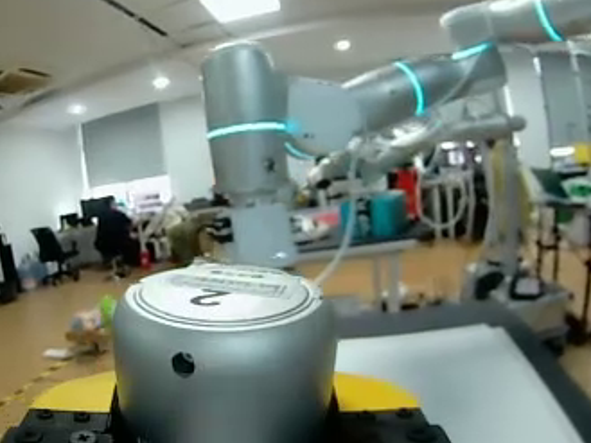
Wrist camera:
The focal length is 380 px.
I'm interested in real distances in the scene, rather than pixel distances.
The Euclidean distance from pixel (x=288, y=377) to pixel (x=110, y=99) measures 17.7 feet.
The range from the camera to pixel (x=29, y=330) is 8.9 feet.
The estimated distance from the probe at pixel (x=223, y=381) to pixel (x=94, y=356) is 9.1 feet.
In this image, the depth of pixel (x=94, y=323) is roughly 7.6 feet.
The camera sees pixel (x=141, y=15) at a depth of 8.9 feet.
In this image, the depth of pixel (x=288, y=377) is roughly 0.2 feet.
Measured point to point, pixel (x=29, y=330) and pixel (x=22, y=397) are 4.4 feet apart.
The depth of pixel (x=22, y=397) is 5.4 feet.
